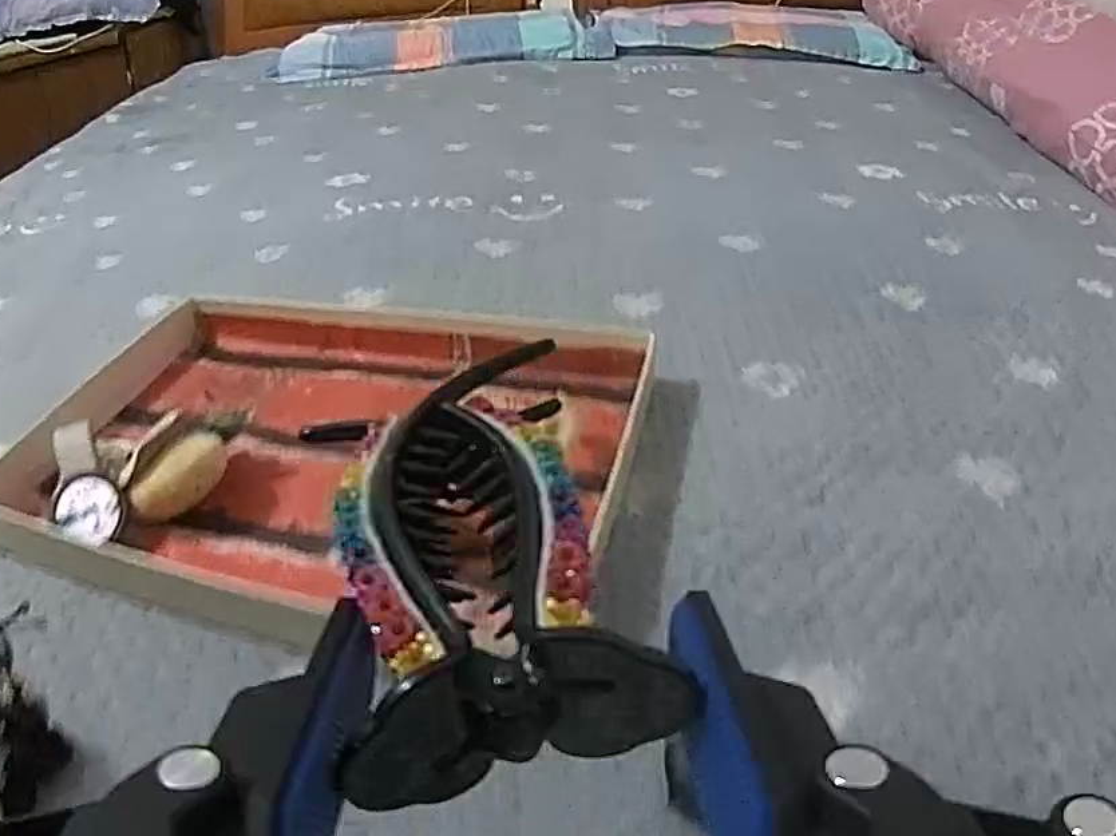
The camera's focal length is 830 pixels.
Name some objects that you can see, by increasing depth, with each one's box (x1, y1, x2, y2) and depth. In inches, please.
- wristwatch: [51, 420, 124, 548]; 14.5 in
- plaid pillow: [597, 3, 922, 71]; 55.0 in
- plaid pillow: [273, 11, 614, 83]; 59.4 in

